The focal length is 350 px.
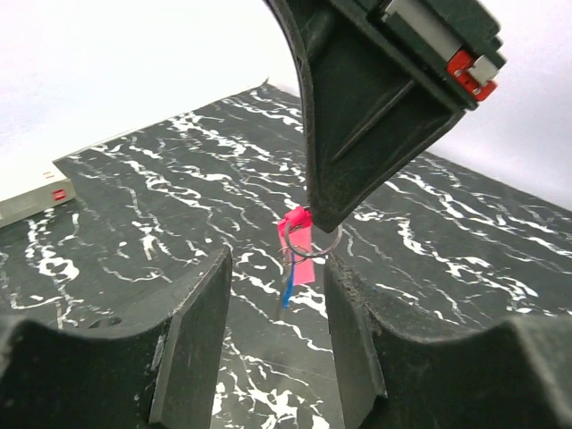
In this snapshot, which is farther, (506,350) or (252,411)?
(252,411)

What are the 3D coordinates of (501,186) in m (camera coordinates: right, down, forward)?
(0.352, -0.048, 0.549)

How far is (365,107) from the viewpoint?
146 millimetres

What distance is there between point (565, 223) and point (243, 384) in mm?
500

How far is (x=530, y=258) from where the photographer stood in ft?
1.401

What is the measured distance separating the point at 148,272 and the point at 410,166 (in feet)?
1.392

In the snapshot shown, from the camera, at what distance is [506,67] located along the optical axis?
1.720 feet

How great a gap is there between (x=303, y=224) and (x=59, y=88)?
18.00 inches

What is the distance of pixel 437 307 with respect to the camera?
0.356 m

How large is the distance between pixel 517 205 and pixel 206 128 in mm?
496

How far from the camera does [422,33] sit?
117mm

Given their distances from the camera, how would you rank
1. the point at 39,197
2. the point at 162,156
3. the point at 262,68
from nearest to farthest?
the point at 39,197, the point at 162,156, the point at 262,68

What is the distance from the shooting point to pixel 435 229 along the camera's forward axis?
0.451m

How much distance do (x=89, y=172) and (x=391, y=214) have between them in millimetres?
403

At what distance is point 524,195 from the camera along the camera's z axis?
53.6cm

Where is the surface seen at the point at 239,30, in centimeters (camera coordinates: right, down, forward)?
(-7.8, -36.0, 67.5)

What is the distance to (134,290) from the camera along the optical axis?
0.332 metres

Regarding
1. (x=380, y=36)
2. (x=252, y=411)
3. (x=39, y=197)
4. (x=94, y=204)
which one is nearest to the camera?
(x=380, y=36)

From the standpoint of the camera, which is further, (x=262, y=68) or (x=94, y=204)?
(x=262, y=68)

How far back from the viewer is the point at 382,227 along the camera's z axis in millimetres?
441

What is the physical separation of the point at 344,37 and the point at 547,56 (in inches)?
20.72

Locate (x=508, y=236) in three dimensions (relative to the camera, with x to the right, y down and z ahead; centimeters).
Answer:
(30.0, 2.6, 45.6)

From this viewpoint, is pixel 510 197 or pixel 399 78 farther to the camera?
pixel 510 197
